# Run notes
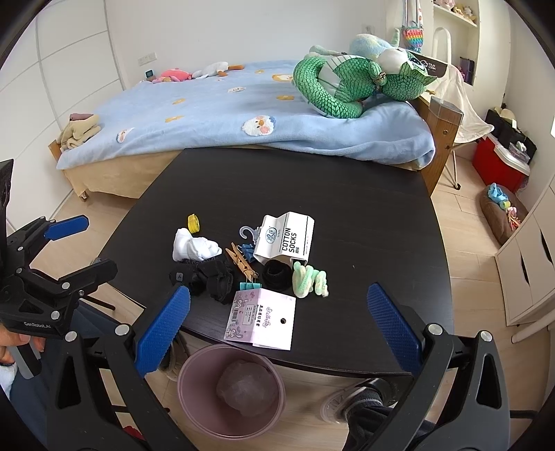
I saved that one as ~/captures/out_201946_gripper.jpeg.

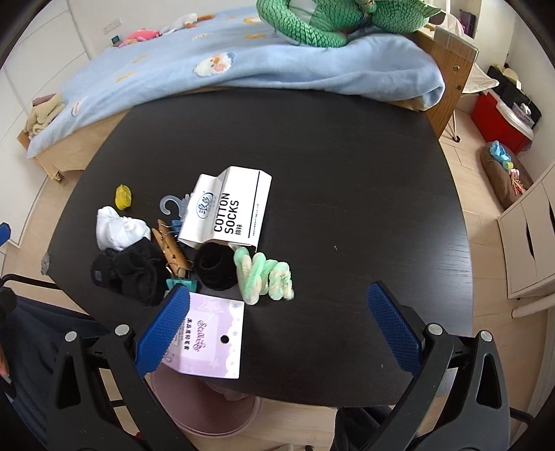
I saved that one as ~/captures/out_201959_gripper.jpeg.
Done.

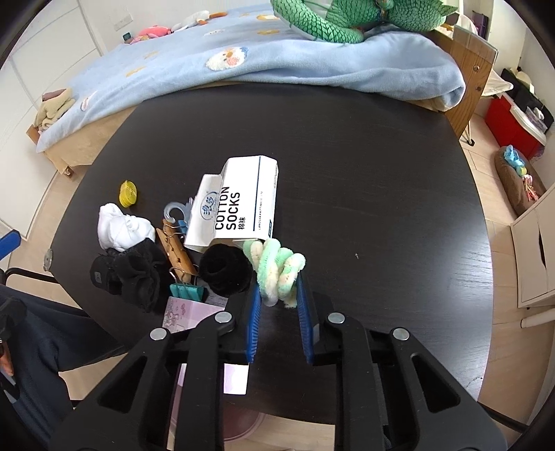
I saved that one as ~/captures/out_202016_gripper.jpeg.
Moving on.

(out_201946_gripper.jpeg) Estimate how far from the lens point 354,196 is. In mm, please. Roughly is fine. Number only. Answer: 348
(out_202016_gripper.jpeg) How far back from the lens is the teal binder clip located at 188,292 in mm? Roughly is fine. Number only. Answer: 143
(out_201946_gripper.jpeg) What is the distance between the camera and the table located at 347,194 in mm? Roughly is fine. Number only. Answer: 350
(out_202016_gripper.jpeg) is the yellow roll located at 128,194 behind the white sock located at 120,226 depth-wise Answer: Yes.
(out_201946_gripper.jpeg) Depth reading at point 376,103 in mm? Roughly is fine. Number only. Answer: 487
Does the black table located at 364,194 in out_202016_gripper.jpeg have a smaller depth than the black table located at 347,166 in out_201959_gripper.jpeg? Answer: Yes.
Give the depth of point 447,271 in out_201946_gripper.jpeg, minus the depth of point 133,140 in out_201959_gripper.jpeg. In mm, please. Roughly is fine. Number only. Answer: -44
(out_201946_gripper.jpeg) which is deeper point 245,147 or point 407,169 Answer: point 245,147
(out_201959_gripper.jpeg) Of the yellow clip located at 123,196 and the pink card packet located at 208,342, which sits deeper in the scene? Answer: yellow clip
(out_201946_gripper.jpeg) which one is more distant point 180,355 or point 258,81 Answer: point 258,81
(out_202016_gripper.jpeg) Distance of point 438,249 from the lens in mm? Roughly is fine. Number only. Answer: 146
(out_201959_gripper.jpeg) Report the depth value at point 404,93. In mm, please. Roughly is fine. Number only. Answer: 236
